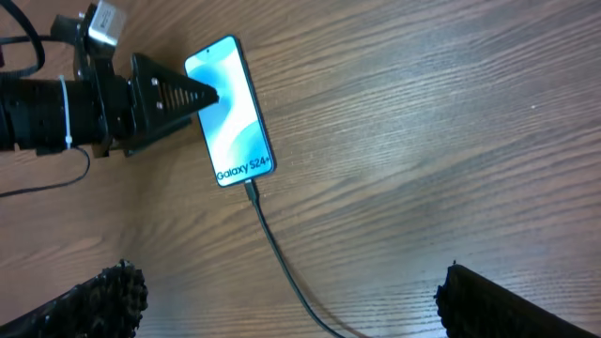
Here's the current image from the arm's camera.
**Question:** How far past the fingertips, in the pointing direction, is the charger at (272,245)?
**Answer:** 20.0 centimeters.

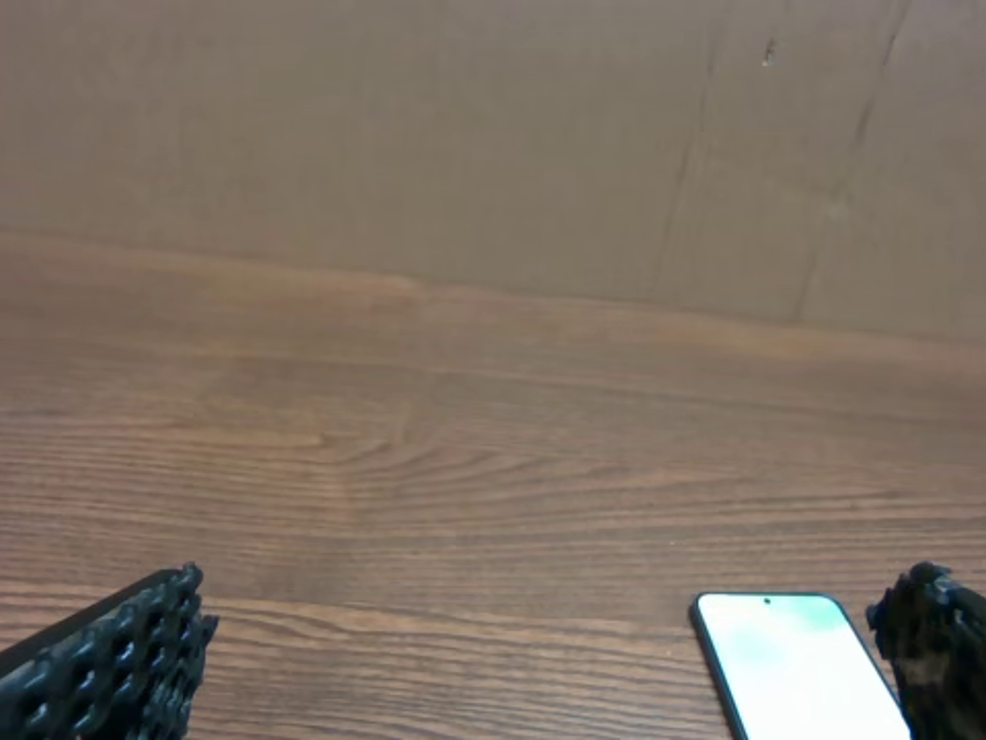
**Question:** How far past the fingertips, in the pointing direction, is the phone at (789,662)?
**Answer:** 13.6 centimeters.

